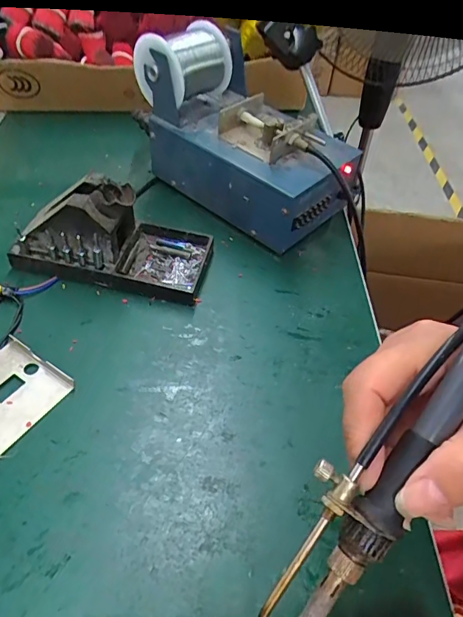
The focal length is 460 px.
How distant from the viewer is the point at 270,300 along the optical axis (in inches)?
16.01

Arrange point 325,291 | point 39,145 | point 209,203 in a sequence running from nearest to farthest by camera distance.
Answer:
point 325,291, point 209,203, point 39,145

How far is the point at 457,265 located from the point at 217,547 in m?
0.824

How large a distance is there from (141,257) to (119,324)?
75 millimetres

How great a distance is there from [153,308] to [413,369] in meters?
0.246

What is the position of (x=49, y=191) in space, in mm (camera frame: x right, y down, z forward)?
(-195, -125, 494)

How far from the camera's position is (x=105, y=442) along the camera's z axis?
0.306m

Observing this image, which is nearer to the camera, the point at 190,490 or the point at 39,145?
the point at 190,490

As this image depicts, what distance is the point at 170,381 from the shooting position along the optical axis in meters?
0.339

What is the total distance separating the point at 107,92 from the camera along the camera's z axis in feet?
1.993

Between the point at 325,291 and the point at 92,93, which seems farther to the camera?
the point at 92,93

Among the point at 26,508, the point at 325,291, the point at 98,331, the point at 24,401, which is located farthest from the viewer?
the point at 325,291

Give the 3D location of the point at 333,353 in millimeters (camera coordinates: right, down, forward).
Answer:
(82, 36, 369)

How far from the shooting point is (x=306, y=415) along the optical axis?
328 millimetres

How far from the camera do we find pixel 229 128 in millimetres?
471

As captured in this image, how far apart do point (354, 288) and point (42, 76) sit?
496 mm

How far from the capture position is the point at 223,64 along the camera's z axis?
0.463 m

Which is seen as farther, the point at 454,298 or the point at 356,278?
the point at 454,298

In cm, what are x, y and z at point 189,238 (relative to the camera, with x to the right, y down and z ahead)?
(-4.0, -6.7, 44.0)

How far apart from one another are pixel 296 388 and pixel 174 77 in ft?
1.014

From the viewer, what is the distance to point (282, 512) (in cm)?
28.3

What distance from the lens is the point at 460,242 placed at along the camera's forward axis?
0.857 metres

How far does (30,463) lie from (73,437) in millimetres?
29
